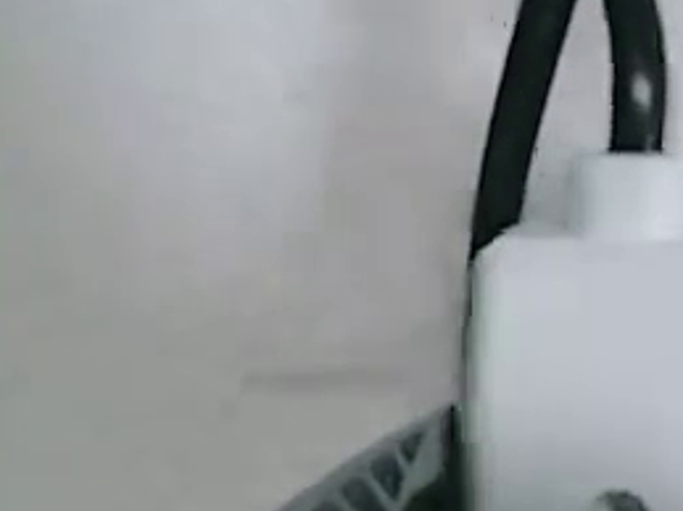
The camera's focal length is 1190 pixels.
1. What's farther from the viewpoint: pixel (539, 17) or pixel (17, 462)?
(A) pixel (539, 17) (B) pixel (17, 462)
B
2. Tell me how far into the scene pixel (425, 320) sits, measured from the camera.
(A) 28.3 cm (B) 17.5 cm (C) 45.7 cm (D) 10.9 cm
B
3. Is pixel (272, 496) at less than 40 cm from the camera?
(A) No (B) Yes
B
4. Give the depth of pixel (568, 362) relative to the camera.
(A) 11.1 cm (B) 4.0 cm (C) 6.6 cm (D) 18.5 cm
A
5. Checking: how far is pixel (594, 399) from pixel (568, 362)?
0.4 cm.
